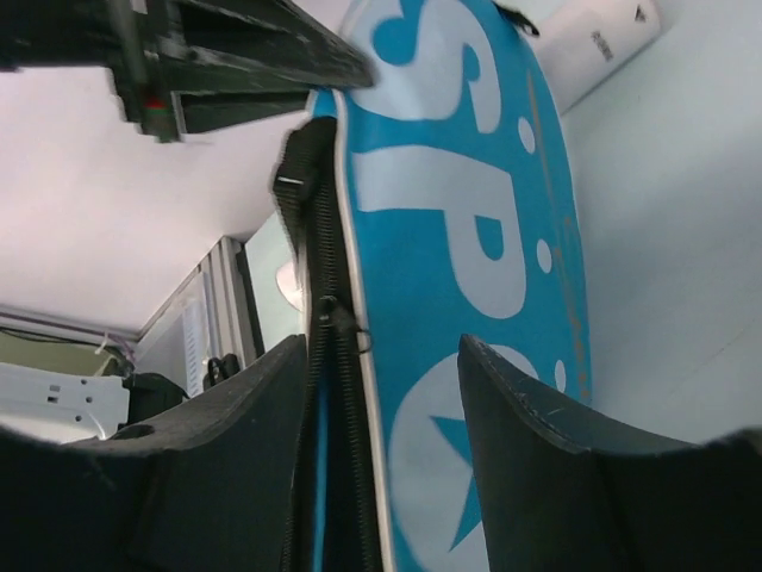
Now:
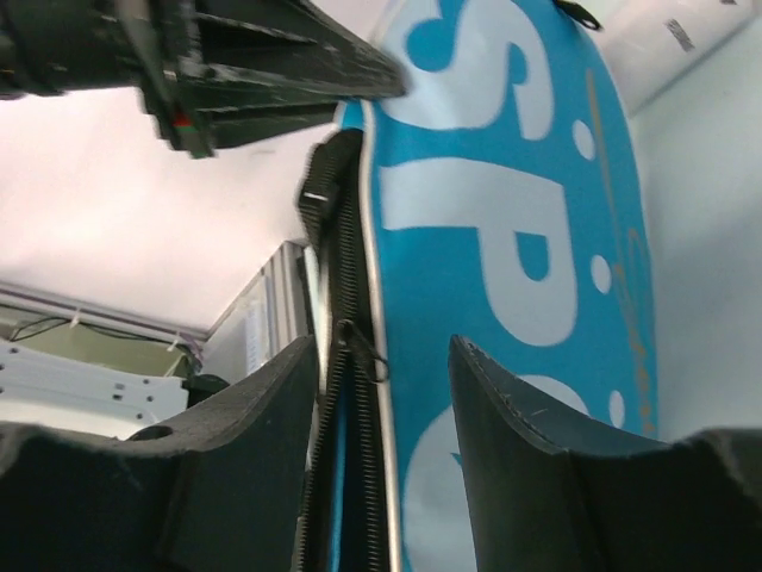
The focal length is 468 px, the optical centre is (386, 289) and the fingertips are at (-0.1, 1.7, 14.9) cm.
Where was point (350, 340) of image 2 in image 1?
[332, 315]
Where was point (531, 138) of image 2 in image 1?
[485, 131]
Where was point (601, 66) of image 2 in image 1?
[538, 69]
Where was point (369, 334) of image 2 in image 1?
[350, 309]
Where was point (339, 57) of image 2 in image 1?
[311, 48]
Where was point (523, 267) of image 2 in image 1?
[483, 248]
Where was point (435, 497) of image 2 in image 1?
[417, 455]
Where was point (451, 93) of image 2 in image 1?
[415, 87]
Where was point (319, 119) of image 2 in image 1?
[291, 107]
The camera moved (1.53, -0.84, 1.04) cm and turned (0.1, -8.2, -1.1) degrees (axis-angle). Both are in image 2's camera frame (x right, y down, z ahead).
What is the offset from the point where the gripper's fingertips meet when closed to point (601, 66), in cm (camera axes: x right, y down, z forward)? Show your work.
Same point in image 1: (538, 69)
Lens distortion: small, but the shift is too small to rely on once the turn is undone
Depth by eye ≈ 26.8 cm
Right of the camera ≈ 12.5 cm
Down from the camera ≈ -13.0 cm
From the fingertips = (right, down, depth) − fingertips = (12.5, -13.0, 26.8) − (-0.1, 1.7, 14.9) = (12.6, -14.7, 11.9) cm
Between the fingers? no
